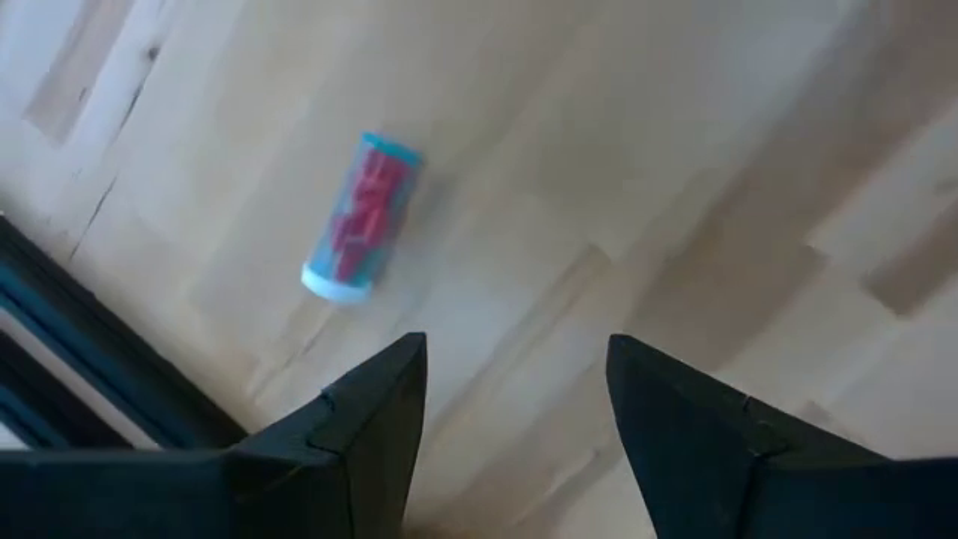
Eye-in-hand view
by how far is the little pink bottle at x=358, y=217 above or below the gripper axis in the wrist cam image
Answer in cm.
up: 0.9 cm
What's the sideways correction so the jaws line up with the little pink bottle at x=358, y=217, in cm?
left: 6.1 cm
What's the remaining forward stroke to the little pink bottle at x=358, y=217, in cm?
9.8 cm
